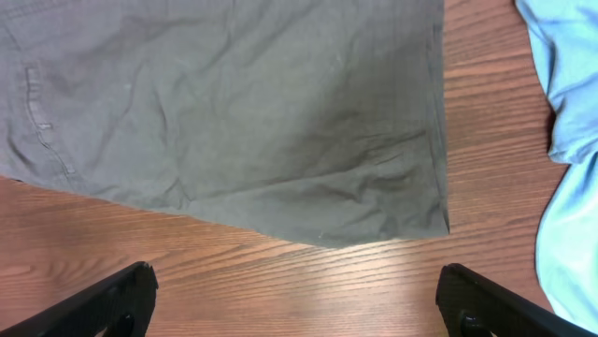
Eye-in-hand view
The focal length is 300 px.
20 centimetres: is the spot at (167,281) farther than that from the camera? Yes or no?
Yes.
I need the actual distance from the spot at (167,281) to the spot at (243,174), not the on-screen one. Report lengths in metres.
0.22 metres.
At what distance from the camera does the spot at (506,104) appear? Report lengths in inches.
11 inches.
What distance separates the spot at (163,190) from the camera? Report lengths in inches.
15 inches.
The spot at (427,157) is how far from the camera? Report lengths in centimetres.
30 centimetres.
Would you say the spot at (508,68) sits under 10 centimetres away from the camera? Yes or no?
No.
